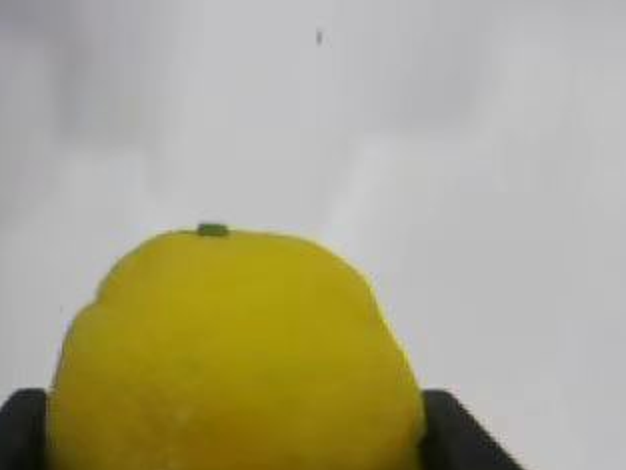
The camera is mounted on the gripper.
Operator: Order the spot at pixel (237, 61) and the spot at pixel (373, 411) by distance to the camera: which is closest? Use a full sentence.
Robot: Comparing the spot at pixel (237, 61) with the spot at pixel (373, 411), the nearer to the camera is the spot at pixel (373, 411).
Operator: please estimate depth for the spot at pixel (509, 393)
Use a full sentence.
Robot: Along the camera's viewing axis, the spot at pixel (509, 393) is 20.9 cm out.
Operator: depth from camera for the spot at pixel (445, 455)
Use a full sentence.
Robot: Along the camera's viewing axis, the spot at pixel (445, 455) is 10.0 cm out.
Operator: Quick one: depth of the spot at pixel (49, 329)? Use a full sentence.
Robot: Seen from the camera, the spot at pixel (49, 329) lies at a depth of 19.4 cm.
Operator: please estimate depth for the spot at pixel (625, 261)
Use a full sentence.
Robot: From the lens, the spot at pixel (625, 261) is about 21.2 cm away.
